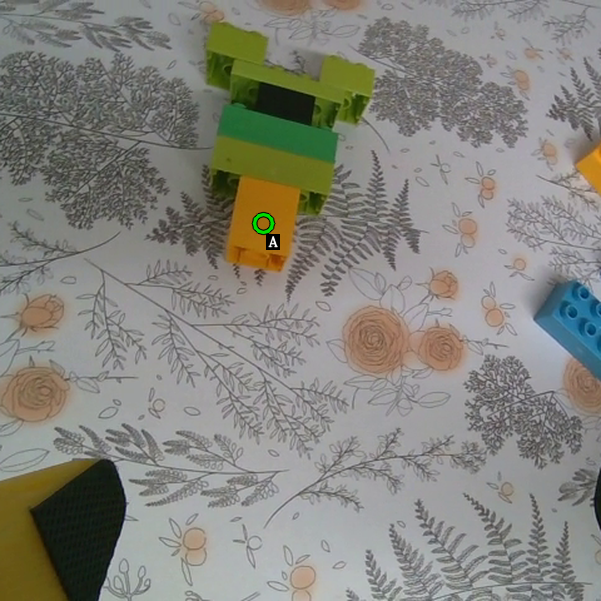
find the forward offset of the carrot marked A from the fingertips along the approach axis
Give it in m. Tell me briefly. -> Around 0.172m to go.
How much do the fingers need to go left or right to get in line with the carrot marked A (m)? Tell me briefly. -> About 0.046m to the left, I think.
